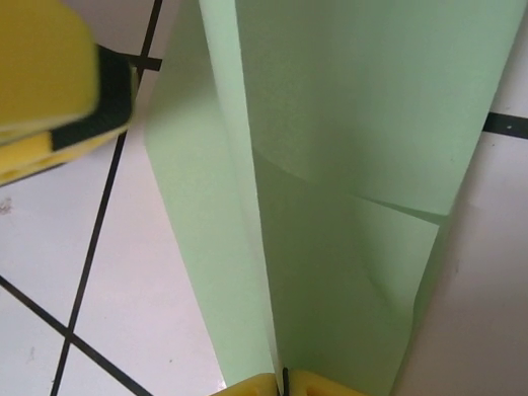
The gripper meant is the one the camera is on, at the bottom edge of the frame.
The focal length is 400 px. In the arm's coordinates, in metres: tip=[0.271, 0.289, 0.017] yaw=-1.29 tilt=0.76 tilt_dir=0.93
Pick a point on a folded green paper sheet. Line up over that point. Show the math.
Folded green paper sheet: pixel (357, 132)
Going straight down, the gripper lands at: (298, 388)
Gap right in the picture ≈ 0.020 m
Gap up in the picture ≈ 0.060 m
Picture right, in the arm's axes = (cos(yaw), sin(yaw)) = (cos(-1.29), sin(-1.29)) = (0.277, -0.961)
Picture up, in the arm's axes = (-sin(yaw), cos(yaw)) = (0.961, 0.277)
Move = gap right * picture right + gap up * picture up = 0.020 * (0.277, -0.961) + 0.060 * (0.961, 0.277) = (0.063, -0.003) m
New position = tip + move = (0.271, 0.289) + (0.063, -0.003) = (0.334, 0.286) m
Length of the move = sqrt(0.063^2 + (-0.003)^2) = 0.063 m
Lined up before moving (within 0.02 m)? 0.063 >= 0.02, so no
